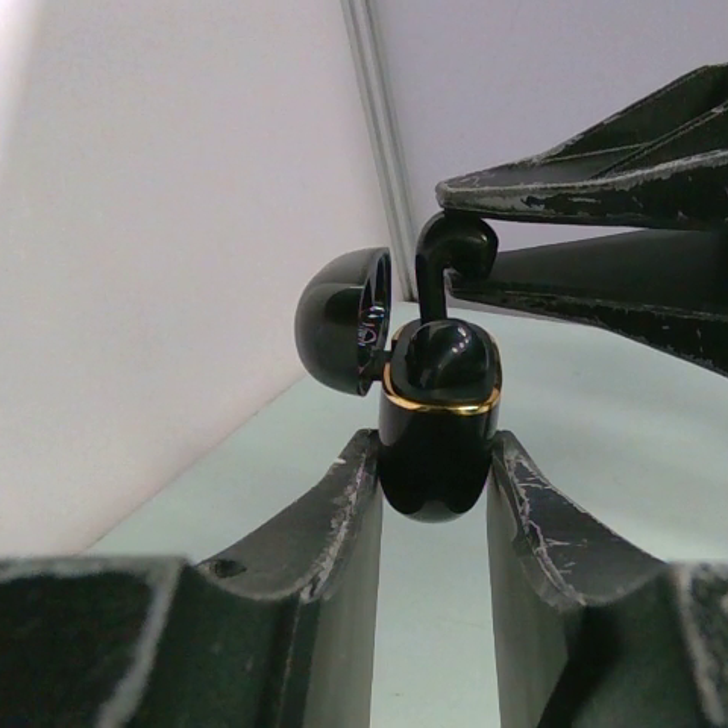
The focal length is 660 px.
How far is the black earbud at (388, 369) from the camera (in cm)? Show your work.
True size ≈ 3.5 cm
Edge pixels: (309, 372), (499, 365)
Size in the image = √((499 − 309)² + (372 − 365)²) = 190 px
Distance from the camera = focal length × true size ÷ size in the image = 660 × 3.5 ÷ 190 = 12.2 cm
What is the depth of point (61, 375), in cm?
58.8
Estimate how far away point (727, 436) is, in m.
0.618
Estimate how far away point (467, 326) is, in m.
0.124
